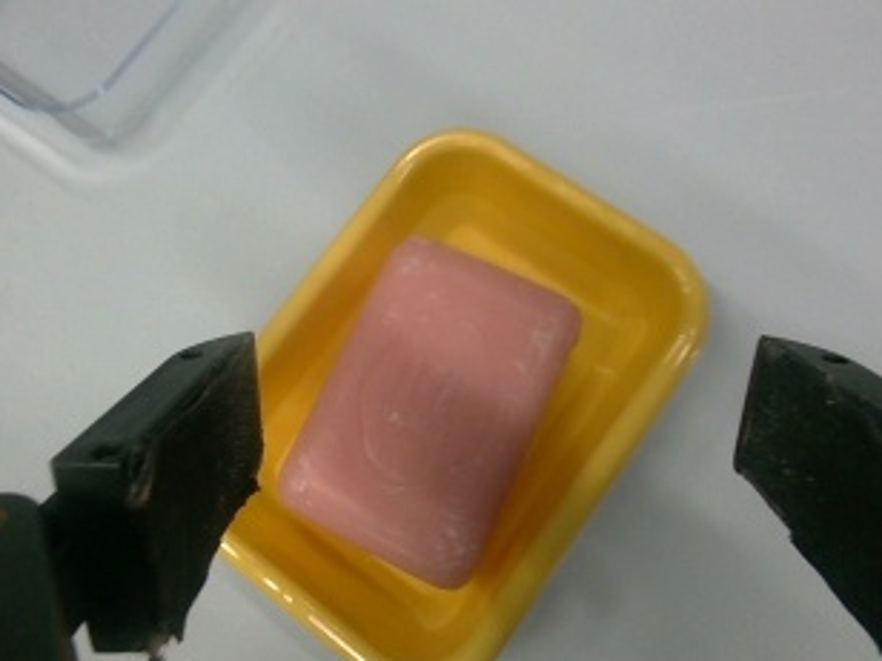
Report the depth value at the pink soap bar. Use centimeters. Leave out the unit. 14.6
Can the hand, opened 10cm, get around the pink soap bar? Yes
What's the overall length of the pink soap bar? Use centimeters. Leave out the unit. 7.3
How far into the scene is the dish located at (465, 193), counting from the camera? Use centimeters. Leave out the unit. 18.0
